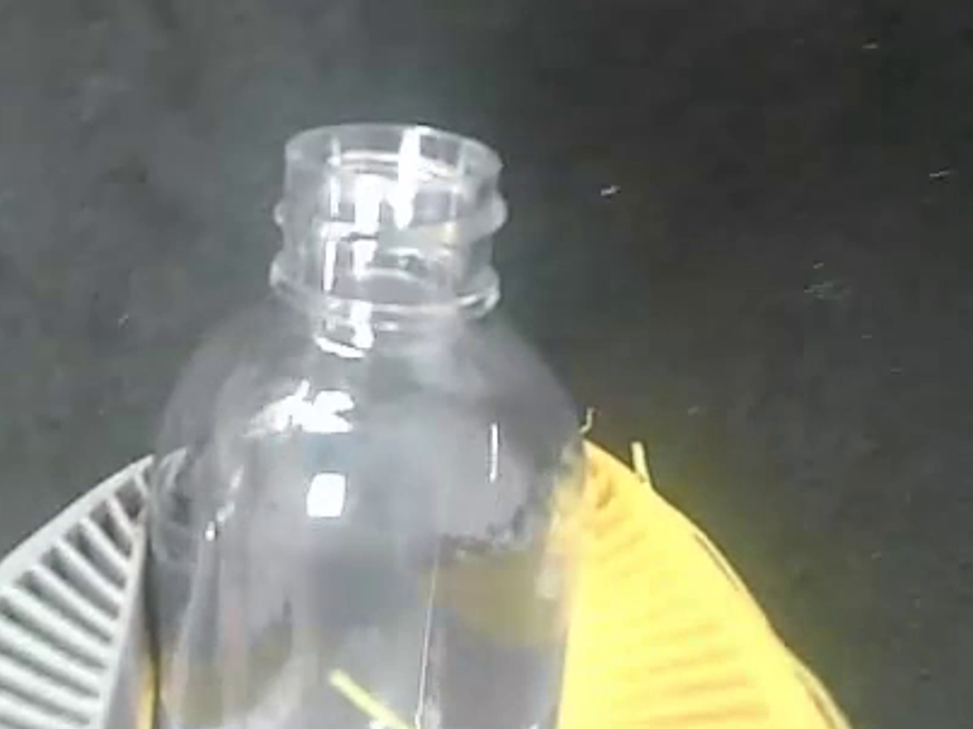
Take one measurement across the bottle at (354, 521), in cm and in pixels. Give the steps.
Physical size ~ 4.1 cm
Edges: (150, 521), (568, 521)
Apparent size = 568 - 150 = 418 px
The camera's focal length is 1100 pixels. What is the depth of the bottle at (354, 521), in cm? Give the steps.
Depth = focal length * physical size / apparent size = 1100 * 4.1 / 418 = 10.8 cm
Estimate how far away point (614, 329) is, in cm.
16.8
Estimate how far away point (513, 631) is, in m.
0.102
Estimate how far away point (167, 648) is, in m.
0.105
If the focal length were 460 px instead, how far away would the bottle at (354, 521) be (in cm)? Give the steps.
Depth = focal length * physical size / apparent size = 460 * 4.1 / 418 = 4.5 cm
